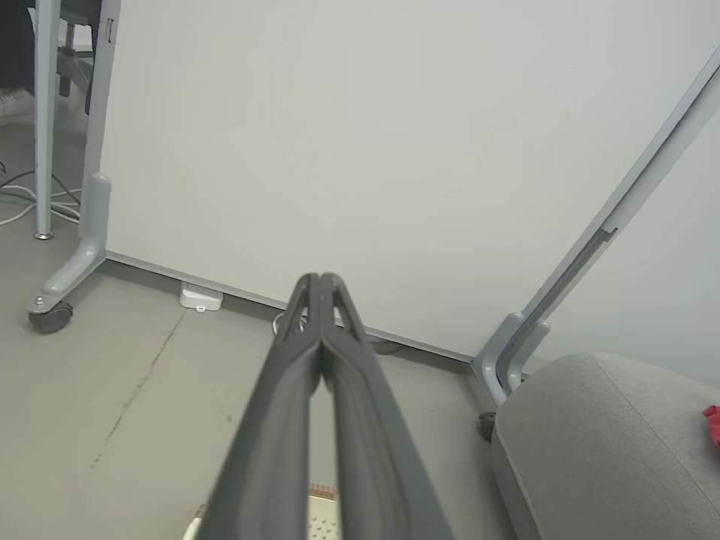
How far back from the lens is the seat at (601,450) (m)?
Around 0.532 m.

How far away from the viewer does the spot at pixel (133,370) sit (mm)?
637 mm or so.

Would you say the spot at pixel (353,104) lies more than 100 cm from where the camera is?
No

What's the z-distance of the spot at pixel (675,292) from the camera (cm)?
The camera is 92.4 cm from the spot at pixel (675,292).

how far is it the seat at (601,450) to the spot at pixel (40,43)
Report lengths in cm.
Approximately 120.3 cm.

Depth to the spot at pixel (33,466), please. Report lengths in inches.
Its depth is about 17.8 in.

